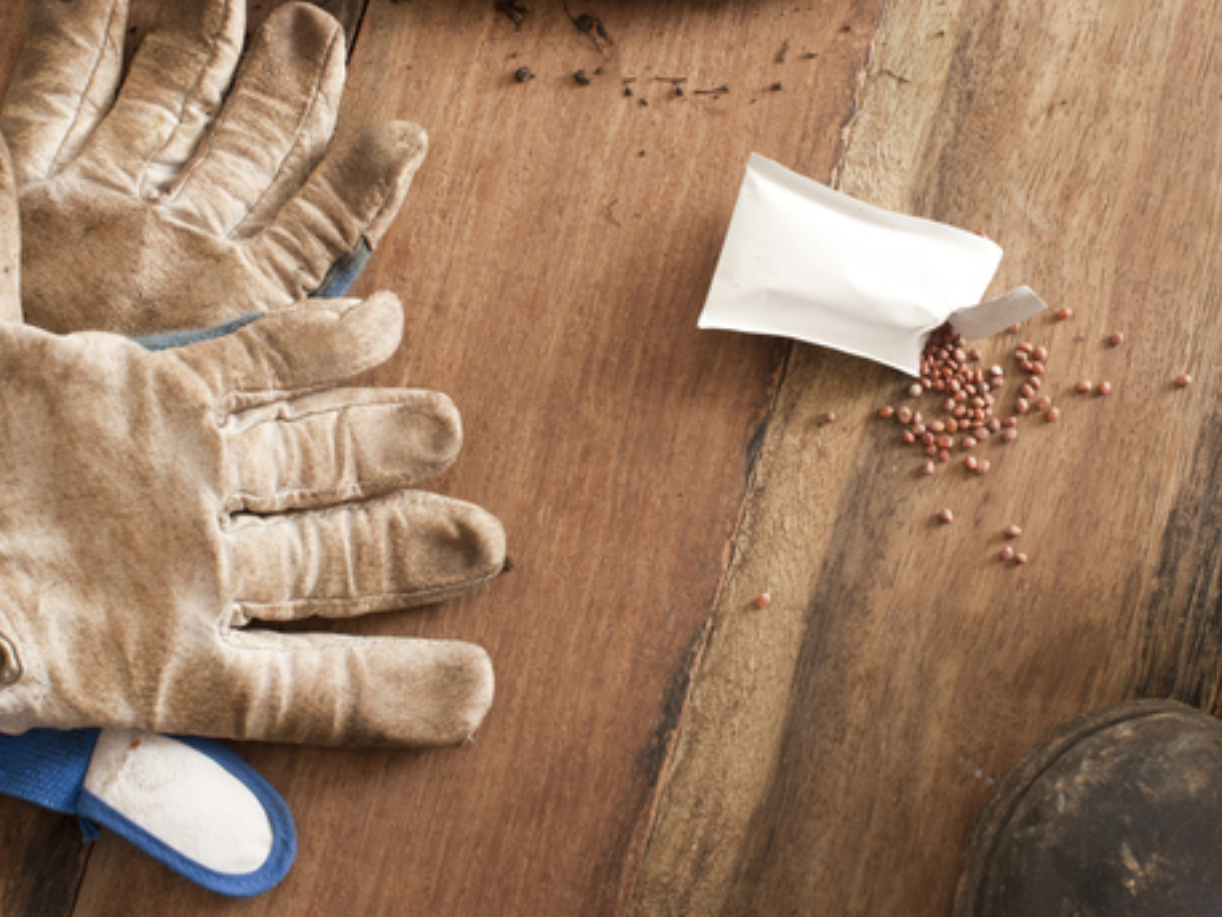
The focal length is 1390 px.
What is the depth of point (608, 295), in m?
0.425
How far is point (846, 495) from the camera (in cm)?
42.2
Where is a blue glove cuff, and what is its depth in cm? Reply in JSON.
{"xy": [65, 790], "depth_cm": 37.5}
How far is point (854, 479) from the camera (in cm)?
42.3
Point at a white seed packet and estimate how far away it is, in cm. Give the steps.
Pixel: (851, 274)
Edge pixels: (723, 249), (1041, 311)
Size in the image = sqrt((1041 - 723)^2 + (311 - 249)^2) = 324 px
Real size ≈ 9.6 cm
Depth = focal length * real size / size in the image = 1390 * 9.6 / 324 = 41.2 cm
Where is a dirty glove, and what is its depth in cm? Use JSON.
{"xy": [116, 298], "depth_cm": 38.6}
